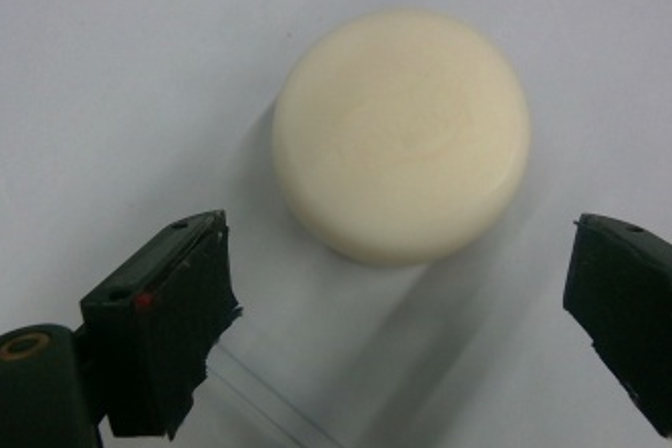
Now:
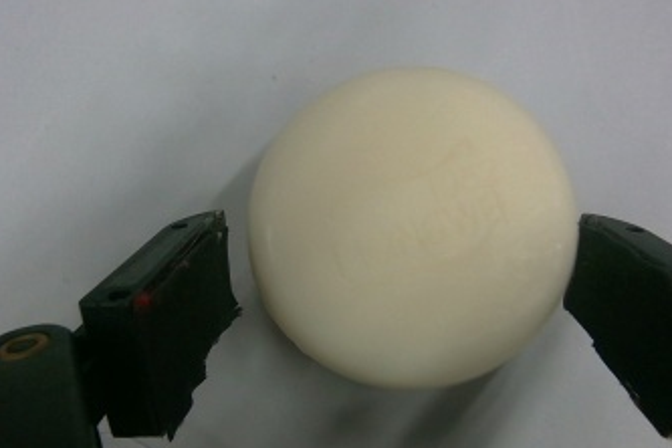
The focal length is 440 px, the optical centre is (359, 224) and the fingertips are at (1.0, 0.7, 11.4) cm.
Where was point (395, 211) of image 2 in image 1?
[384, 118]
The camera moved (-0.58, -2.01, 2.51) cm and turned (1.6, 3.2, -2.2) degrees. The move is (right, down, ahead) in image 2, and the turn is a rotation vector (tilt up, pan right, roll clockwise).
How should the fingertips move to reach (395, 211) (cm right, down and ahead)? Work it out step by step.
Match in image 1: (384, 118)
Lens distortion: small
Without the rotation = (384, 118) rotated by (-1.6, -3.2, 2.2) degrees = (363, 132)
Disparity in y = 132 − 211 = -79 px
Pixels from centre = 132 − 224 = -92 px
Depth = (focal length × move down − pixels from centre × move ahead) / disparity = (440 × (-2.01) − (-92) × 2.51) / (-79) = (-884.4 − (-230.92)) / (-79) = -653.48 / (-79) = 8.3 cm
Right of the camera = (x − centre x) × depth / focal length = (395 − 359) × 8.3 / 440 = 0.7 cm
Down from the camera = (y − centre y) × depth / focal length = (211 − 224) × 8.3 / 440 = -0.2 cm
From the fingertips = (right, down, depth) − fingertips = (0.7, -0.2, 8.3) − (1.0, 0.7, 11.4) = (-0.3, -0.9, -3.1) cm
Between the fingers? no
